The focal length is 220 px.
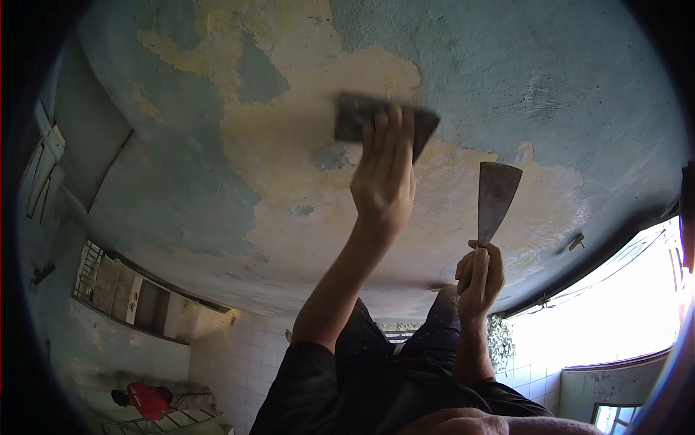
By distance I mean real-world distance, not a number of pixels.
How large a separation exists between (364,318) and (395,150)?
61.9 centimetres

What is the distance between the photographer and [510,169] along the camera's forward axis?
234 mm

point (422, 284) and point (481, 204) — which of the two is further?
point (422, 284)

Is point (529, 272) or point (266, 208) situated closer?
point (266, 208)

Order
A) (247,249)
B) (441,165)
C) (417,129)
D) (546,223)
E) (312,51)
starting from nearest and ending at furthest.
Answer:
(312,51) < (417,129) < (441,165) < (546,223) < (247,249)

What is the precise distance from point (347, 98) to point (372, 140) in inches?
2.27

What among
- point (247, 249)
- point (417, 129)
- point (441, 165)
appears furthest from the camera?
point (247, 249)

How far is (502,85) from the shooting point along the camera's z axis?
0.172 meters

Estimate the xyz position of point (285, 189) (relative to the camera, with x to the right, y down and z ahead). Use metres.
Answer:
(-0.119, -0.048, 0.360)

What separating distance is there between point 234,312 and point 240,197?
2974 mm

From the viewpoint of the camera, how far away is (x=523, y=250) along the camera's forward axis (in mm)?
531

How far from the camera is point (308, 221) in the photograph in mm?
445

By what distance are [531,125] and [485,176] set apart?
10.4 cm

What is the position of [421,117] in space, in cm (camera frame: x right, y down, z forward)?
(7.4, -11.3, 22.6)

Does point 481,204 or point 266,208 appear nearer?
point 481,204

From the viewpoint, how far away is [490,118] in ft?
0.698

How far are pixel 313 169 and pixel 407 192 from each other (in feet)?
0.480

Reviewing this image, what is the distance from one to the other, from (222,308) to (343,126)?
340.5cm

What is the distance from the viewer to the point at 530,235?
449 millimetres

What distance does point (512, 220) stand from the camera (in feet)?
1.277

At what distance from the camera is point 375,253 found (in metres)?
0.309

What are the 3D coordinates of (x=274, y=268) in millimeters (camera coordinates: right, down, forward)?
(-289, 179, 738)

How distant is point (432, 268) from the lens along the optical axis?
0.665 metres
